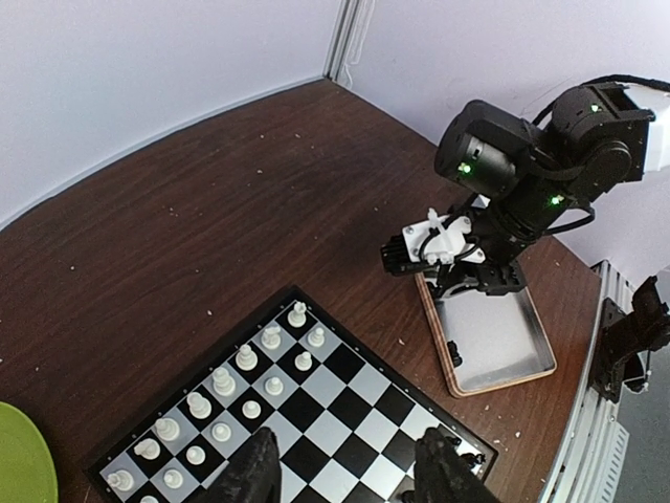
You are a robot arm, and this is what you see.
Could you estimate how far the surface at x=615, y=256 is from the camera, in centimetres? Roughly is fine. The surface at x=615, y=256 sits about 58cm away.
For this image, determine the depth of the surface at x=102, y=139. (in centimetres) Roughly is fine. That's 41cm.
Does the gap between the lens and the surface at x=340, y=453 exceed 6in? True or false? true
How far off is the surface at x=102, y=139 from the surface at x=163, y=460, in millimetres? approx 437mm
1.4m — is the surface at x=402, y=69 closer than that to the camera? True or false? true
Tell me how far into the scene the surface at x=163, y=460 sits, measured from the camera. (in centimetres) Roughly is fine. Approximately 23cm.
